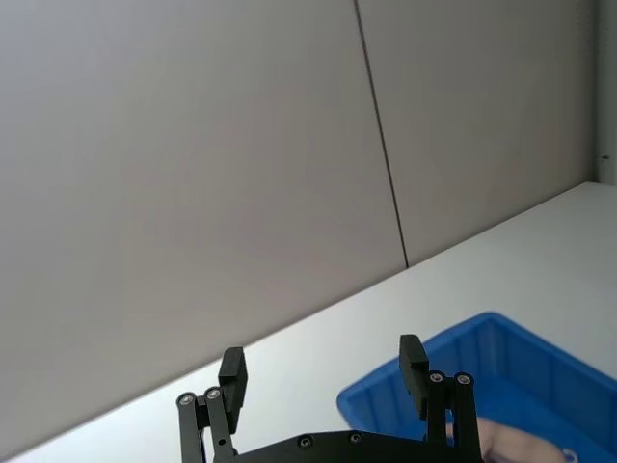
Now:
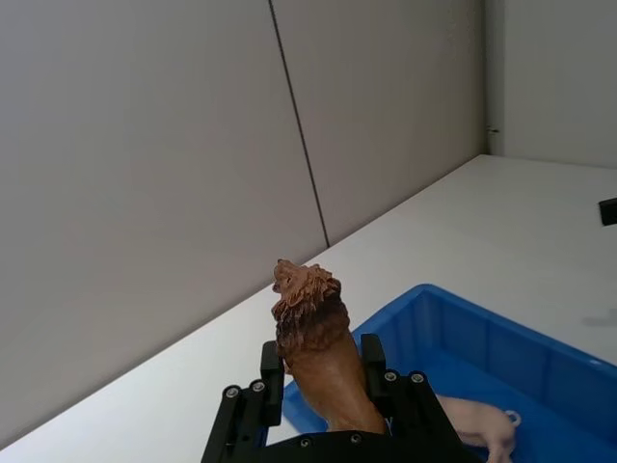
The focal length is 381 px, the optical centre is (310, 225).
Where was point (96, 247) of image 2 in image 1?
[205, 249]
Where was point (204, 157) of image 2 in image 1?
[297, 178]
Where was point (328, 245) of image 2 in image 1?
[407, 265]
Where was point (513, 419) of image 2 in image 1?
[569, 458]
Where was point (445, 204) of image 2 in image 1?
[537, 233]
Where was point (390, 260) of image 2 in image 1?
[468, 286]
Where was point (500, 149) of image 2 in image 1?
[610, 176]
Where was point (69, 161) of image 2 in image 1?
[191, 179]
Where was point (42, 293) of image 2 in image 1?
[163, 282]
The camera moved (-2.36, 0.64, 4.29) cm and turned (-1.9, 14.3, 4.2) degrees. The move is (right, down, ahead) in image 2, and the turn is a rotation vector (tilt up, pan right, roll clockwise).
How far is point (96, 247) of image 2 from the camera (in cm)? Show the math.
In image 1: (205, 249)
Lens distortion: small
Corrected for the turn = (205, 249) rotated by (1.9, -14.3, -4.2) degrees = (95, 250)
Parallax in y = 250 - 247 = 3 px, too small to triangulate
Depth by eye ~ 40.5 cm
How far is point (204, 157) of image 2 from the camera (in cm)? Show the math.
In image 1: (297, 178)
Lens distortion: small
Corrected for the turn = (297, 178) rotated by (1.9, -14.3, -4.2) degrees = (195, 168)
Parallax in y = 168 - 157 = 11 px
Pixels from centre = 168 - 225 = -57 px
Depth = (focal length * move down - pixels from centre * move ahead) / parallax = (381 * 0.64 - (-57) * 4.29) / 11 = (243.84 - (-244.53)) / 11 = 488.37 / 11 = 44.4 cm
